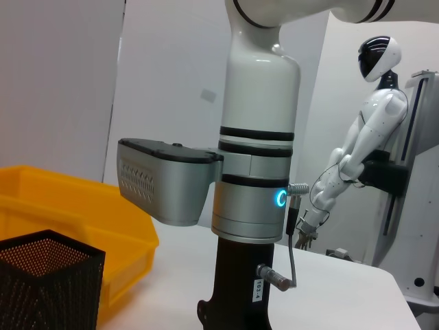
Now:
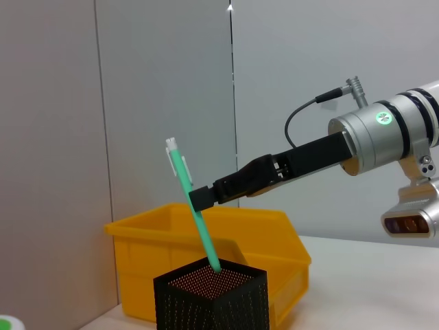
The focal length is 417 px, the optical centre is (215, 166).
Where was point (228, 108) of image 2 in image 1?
[108, 76]
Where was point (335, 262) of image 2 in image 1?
[184, 246]
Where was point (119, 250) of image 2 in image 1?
out of view
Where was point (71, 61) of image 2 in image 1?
out of view
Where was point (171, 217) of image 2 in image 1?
[19, 180]
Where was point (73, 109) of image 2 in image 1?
out of view
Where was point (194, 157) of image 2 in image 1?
[60, 120]
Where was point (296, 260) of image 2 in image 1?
[145, 242]
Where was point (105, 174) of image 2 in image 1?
out of view
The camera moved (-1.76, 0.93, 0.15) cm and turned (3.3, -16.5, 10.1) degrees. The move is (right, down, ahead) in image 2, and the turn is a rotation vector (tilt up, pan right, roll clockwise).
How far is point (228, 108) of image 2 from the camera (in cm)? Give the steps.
In image 1: (108, 76)
Lens distortion: small
With the camera's turn undone = (108, 76) rotated by (-3.3, 16.5, -10.1) degrees = (219, 112)
Parallax in x = 219 - 228 = -9 px, too small to triangulate
Depth by eye ≈ 89.3 cm
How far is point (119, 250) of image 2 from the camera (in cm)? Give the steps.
In image 1: out of view, so can't triangulate
Depth by eye ≈ 51.9 cm
